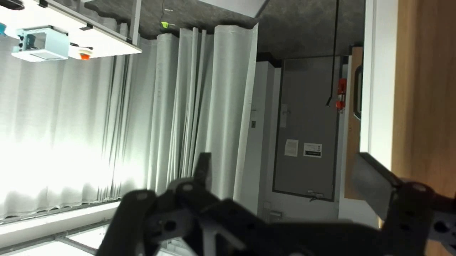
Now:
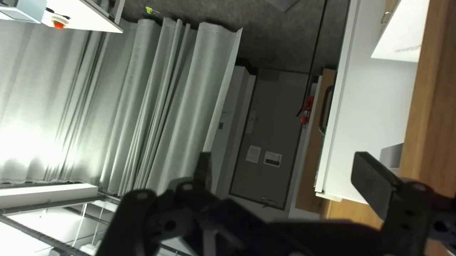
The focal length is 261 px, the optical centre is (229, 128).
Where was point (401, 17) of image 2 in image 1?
out of view
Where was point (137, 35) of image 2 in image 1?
[158, 50]
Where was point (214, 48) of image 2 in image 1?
[233, 49]
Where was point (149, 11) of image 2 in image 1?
[165, 25]
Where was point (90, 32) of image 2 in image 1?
[115, 57]
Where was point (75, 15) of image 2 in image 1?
[97, 44]
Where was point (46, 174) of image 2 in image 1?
[98, 194]
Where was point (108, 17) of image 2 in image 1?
[126, 40]
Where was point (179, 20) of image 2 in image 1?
[195, 28]
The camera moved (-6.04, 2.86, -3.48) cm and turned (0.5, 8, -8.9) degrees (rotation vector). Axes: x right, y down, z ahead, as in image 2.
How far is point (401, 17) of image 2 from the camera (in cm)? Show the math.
In image 1: out of view, so can't triangulate
Depth by eye ≈ 113.3 cm
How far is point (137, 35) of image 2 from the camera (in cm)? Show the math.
In image 1: (158, 50)
Lens distortion: small
Corrected for the turn = (158, 50) rotated by (-0.5, -8, 8.9) degrees = (131, 36)
Parallax in x = 131 - 137 = -6 px, too small to triangulate
Depth by eye ≈ 320.4 cm
